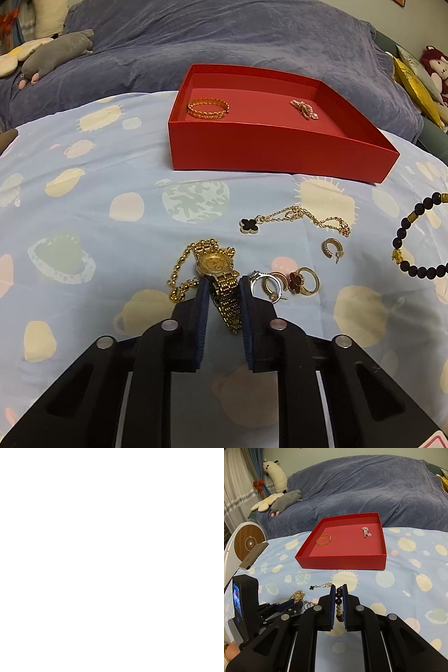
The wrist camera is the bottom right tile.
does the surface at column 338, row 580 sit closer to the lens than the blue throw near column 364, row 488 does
Yep.

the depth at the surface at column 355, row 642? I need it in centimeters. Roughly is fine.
Somewhere near 15 cm.

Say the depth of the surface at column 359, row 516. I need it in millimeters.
Estimated at 390 mm.

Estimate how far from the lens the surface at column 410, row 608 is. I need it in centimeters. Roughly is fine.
Estimated at 16 cm.

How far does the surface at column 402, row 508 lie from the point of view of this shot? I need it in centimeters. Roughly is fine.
Estimated at 60 cm.

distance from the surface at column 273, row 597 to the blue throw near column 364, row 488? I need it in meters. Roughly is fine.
About 1.12 m.

